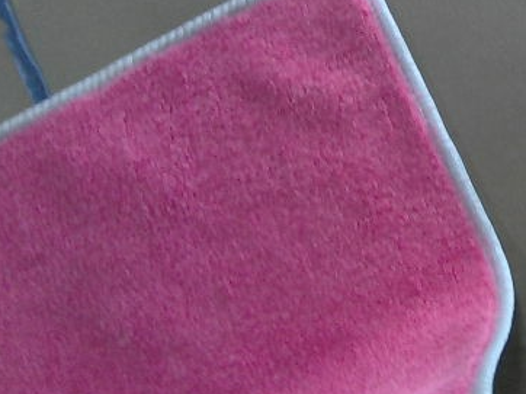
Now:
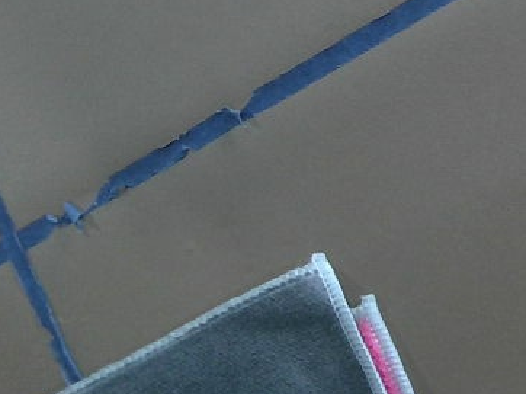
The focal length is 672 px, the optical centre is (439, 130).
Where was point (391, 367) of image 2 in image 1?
[379, 9]
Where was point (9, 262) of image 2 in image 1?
out of view
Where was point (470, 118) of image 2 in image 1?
out of view
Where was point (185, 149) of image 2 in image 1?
out of view
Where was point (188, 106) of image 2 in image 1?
out of view
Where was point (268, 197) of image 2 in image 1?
out of view
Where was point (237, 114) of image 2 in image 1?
out of view
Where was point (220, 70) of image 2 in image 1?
out of view
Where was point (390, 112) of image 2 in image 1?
out of view
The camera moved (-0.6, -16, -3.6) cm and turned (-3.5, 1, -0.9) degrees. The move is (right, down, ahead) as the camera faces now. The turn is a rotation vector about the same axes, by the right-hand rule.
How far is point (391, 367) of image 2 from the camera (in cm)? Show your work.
In image 1: (379, 9)
Lens distortion: small
Corrected for the turn = (379, 9) rotated by (3.5, -1, 0.9) degrees = (369, -35)
Parallax in y = -35 - 367 = -402 px
Pixels from centre = -35 - 130 = -165 px
Depth = (focal length × move down - pixels from centre × move ahead) / parallax = (672 × (-16) - (-165) × (-3.6)) / (-402) = (-10752 - 594) / (-402) = -11346 / (-402) = 28.2 cm
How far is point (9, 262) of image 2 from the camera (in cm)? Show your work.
In image 1: out of view, so can't triangulate
Estimated depth ≈ 31.7 cm
